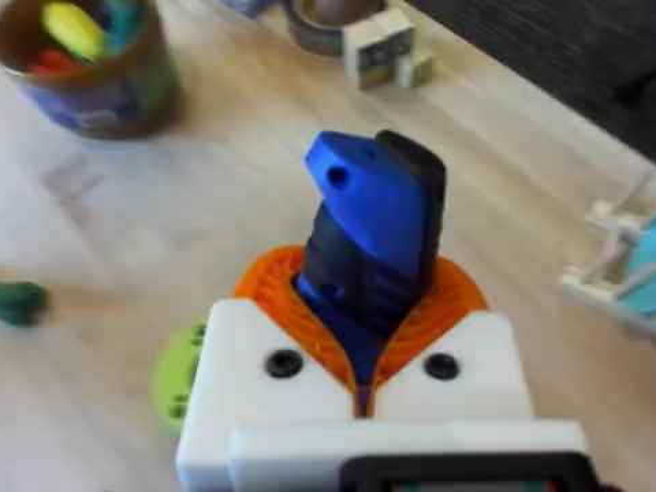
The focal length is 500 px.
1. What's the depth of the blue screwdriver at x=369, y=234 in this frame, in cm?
Depth: 15.1 cm.
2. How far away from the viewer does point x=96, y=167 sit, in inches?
19.0 in, roughly.
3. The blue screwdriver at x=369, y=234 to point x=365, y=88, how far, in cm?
Approximately 39.2 cm.
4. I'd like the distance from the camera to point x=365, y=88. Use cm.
The camera is 50.9 cm from point x=365, y=88.
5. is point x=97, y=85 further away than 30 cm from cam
yes
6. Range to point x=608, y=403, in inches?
I'd say 14.1 in.
